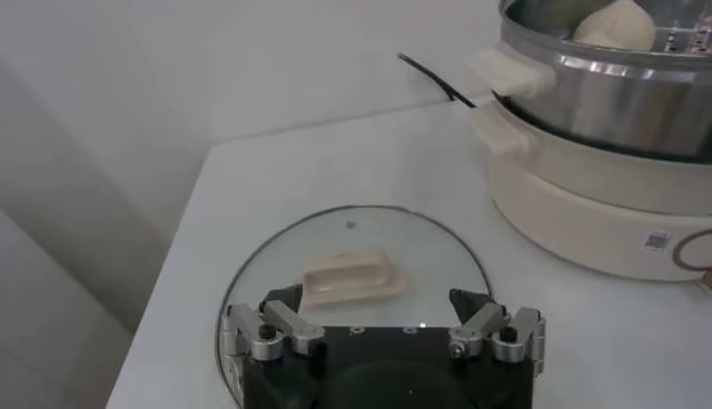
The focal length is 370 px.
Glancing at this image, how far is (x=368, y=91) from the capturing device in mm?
644

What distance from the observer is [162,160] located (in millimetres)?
675

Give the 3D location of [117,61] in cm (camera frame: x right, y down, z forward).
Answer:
(-37.5, -22.5, 56.5)

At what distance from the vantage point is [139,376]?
358 millimetres

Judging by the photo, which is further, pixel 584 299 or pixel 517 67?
pixel 584 299

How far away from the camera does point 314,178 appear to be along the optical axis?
1.805 ft

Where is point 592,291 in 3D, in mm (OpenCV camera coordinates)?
(229, 84, 355)

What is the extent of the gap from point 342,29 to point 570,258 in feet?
1.50

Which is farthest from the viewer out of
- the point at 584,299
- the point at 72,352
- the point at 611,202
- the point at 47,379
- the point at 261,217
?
the point at 72,352

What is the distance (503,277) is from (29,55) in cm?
73.2

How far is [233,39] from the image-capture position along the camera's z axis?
1.855 ft

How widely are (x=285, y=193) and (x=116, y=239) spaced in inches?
19.07

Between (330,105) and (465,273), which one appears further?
(330,105)

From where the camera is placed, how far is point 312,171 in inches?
22.18

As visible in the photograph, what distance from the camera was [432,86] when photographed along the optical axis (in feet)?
2.13

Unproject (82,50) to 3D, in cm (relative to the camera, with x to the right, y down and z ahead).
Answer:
(-41.8, -23.6, 55.0)

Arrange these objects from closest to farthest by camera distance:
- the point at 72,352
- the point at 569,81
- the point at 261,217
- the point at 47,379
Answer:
the point at 569,81
the point at 261,217
the point at 47,379
the point at 72,352

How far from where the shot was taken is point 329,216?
0.48m

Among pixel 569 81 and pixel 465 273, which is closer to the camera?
pixel 569 81

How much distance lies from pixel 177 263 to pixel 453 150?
41.7 centimetres

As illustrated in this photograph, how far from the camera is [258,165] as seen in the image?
1.961 feet

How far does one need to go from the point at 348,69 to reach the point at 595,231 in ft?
1.46

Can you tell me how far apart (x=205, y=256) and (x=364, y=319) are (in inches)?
9.05
